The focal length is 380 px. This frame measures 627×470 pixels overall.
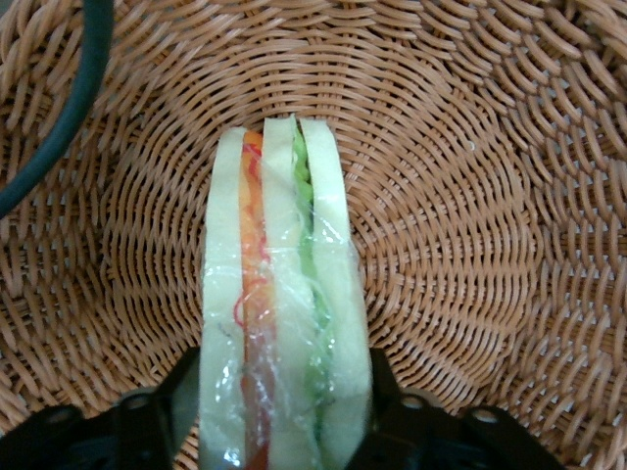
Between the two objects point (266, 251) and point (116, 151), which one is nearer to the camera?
point (266, 251)

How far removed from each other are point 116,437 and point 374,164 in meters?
0.144

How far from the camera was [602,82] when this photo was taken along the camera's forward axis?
5.33 inches

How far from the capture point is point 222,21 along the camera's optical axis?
159 mm

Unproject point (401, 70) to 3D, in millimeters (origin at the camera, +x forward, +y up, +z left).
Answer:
(169, 76, -38)

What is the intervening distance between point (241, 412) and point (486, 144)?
0.152 meters

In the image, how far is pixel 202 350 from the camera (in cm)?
11.4

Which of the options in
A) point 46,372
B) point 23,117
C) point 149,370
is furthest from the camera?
point 149,370

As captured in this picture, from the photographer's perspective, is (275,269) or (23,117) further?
(23,117)

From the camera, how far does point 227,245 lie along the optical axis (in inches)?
4.93

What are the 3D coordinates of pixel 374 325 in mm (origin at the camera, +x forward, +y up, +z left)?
(189, -42, -29)

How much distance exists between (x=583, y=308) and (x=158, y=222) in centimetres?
19.8

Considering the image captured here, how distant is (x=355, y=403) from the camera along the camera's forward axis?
118mm

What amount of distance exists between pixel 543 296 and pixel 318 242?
0.122 metres

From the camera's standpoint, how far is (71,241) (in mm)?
178

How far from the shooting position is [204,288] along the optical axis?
0.393 ft

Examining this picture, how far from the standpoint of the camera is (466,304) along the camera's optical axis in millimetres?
186

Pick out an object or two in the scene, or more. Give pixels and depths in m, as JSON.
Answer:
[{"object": "sandwich", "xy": [282, 324], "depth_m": 0.119}]
